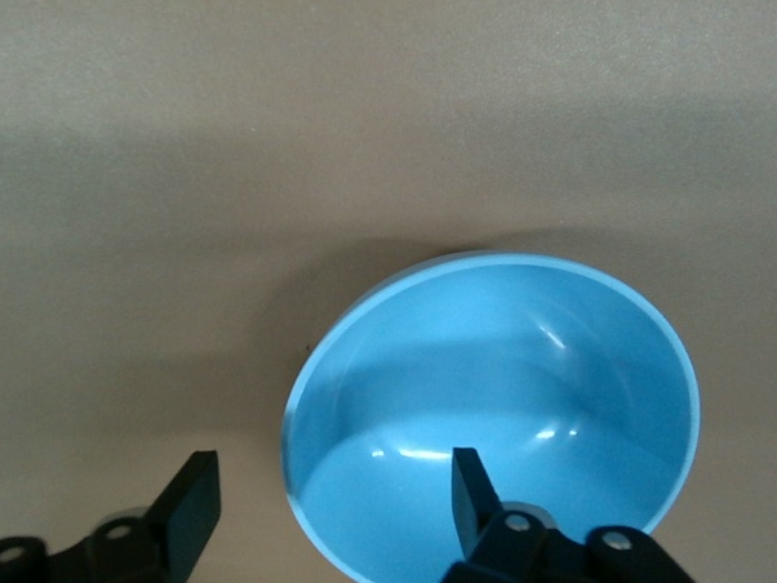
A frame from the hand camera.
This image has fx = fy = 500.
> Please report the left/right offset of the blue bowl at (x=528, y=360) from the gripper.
Right 7.4 cm.
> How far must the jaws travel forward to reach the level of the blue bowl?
3.5 cm.
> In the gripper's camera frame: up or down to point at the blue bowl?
Up.
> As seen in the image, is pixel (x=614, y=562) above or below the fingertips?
Below.
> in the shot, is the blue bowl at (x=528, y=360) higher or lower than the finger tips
Higher.
